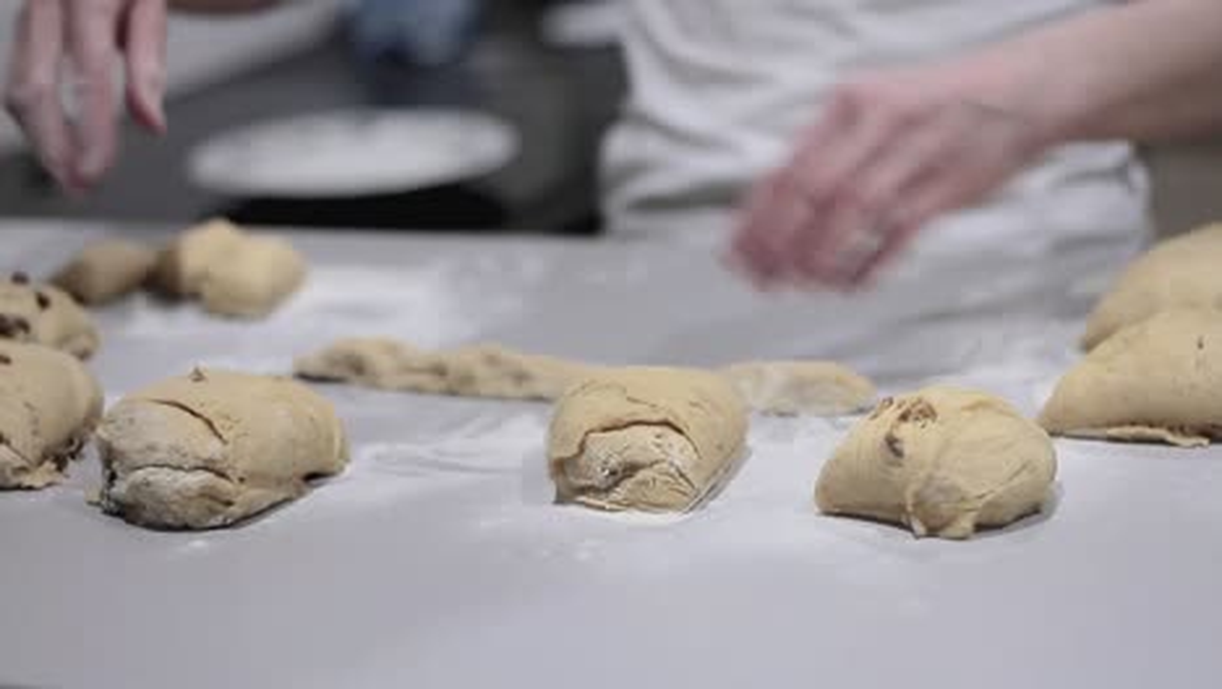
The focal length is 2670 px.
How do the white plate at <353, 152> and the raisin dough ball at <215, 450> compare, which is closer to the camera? the raisin dough ball
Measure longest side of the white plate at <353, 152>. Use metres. 0.241 m
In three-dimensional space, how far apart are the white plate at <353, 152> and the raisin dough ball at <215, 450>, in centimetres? 82.5 cm
